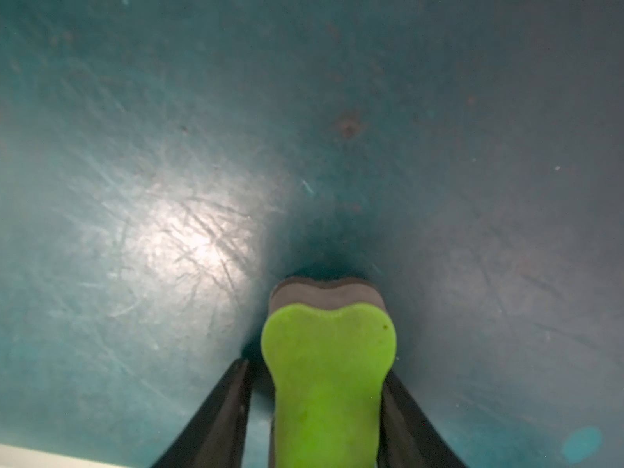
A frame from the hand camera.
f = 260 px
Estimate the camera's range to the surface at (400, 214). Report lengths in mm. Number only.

83

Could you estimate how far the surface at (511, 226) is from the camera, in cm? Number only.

8.5

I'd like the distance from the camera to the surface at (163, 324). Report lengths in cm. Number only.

9.2

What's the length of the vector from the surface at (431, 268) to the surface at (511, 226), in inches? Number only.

1.1

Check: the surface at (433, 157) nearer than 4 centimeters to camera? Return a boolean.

false

